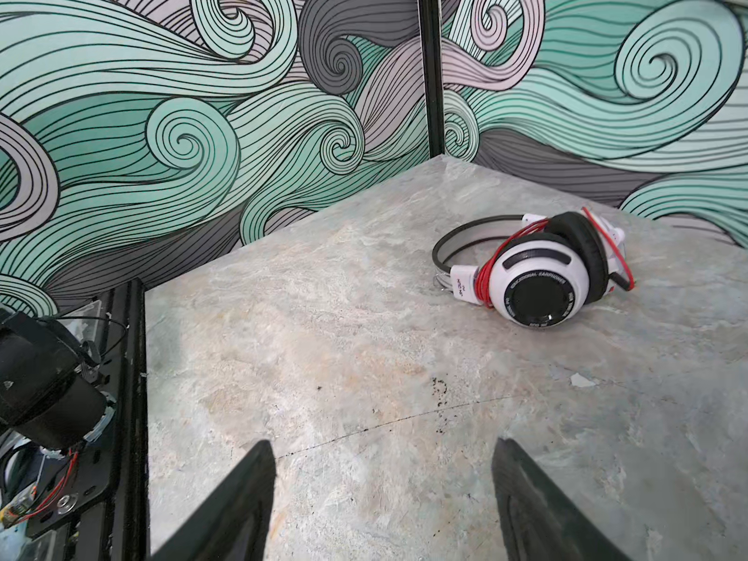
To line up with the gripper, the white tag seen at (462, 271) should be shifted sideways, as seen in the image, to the left.
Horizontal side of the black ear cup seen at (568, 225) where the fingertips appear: left
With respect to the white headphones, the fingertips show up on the left side of the frame.
